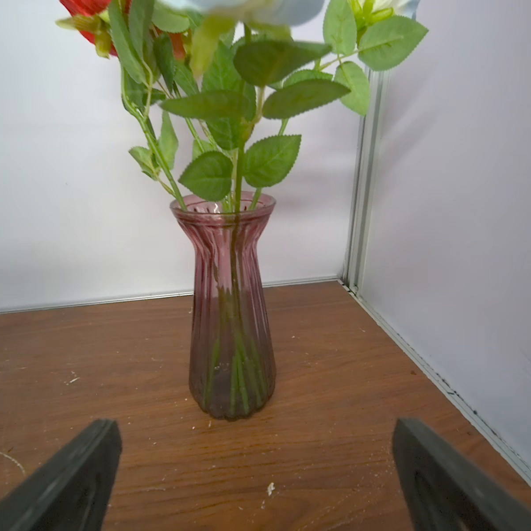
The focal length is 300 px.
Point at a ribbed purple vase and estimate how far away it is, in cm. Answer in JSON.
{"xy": [231, 366], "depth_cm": 30.4}
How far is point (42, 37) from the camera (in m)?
0.435
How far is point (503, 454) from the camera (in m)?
0.295
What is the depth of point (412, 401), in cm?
35.5
